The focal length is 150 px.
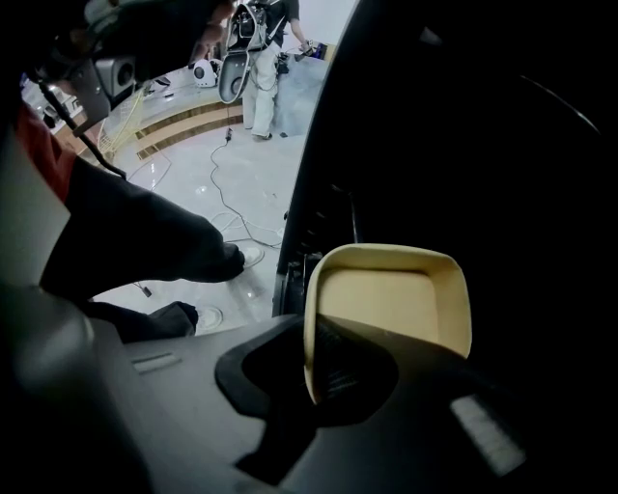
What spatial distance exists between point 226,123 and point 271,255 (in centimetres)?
152.9

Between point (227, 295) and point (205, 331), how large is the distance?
0.22 metres

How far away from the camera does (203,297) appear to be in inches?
24.25

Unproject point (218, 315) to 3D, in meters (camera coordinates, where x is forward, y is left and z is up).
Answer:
(0.605, 0.451, -0.358)

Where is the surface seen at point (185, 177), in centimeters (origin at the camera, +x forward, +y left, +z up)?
(84.2, 93.9, 50.4)

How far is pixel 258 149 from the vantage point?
1124 mm

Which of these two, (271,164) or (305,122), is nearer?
(271,164)

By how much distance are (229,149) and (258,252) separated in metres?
1.01

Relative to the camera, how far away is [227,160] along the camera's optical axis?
992 mm

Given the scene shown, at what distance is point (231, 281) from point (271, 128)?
1.54 m

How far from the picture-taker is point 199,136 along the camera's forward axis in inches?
40.72

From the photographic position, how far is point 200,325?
22.06 inches

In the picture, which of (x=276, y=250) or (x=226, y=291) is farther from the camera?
(x=276, y=250)

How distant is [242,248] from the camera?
30.13 inches

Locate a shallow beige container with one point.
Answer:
[392, 299]

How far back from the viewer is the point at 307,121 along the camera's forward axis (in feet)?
4.17

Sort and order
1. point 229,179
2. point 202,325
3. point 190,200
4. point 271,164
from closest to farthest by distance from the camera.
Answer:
point 202,325
point 190,200
point 229,179
point 271,164

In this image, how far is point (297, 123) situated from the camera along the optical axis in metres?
1.24
